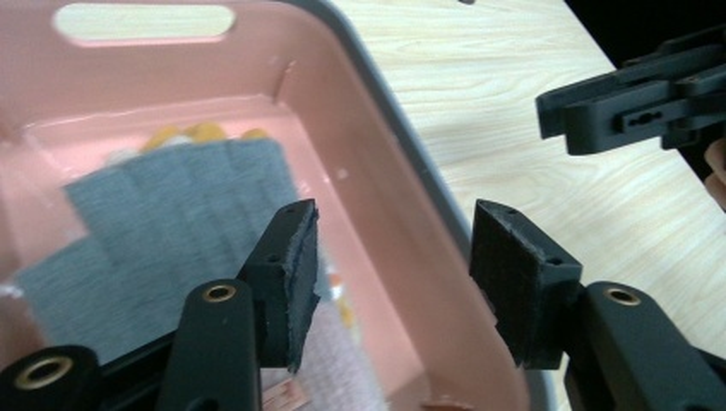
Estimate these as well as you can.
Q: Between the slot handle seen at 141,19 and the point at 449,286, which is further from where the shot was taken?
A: the slot handle seen at 141,19
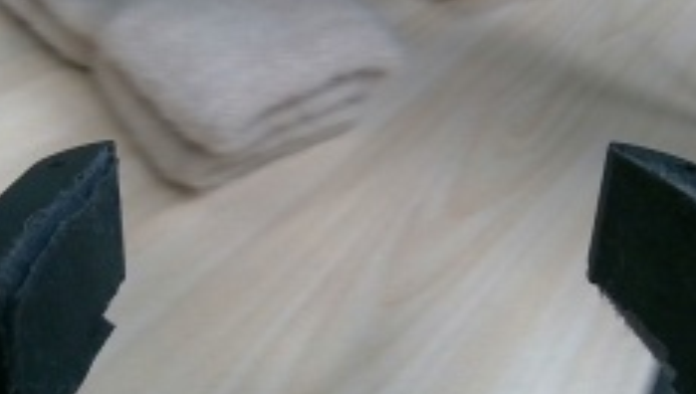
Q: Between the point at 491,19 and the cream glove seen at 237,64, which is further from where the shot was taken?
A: the point at 491,19
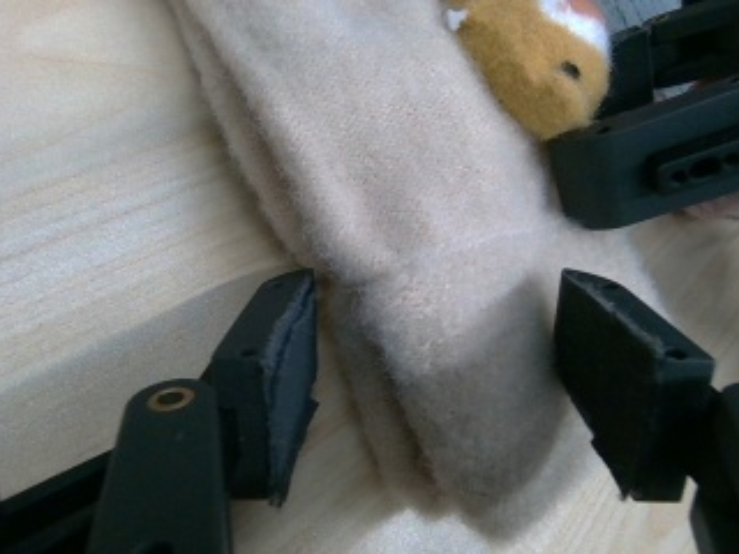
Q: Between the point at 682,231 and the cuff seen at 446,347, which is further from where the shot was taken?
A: the point at 682,231
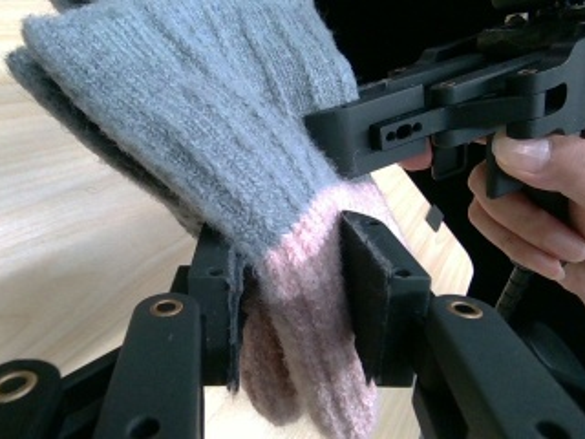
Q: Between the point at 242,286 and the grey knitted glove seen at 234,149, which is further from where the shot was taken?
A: the grey knitted glove seen at 234,149
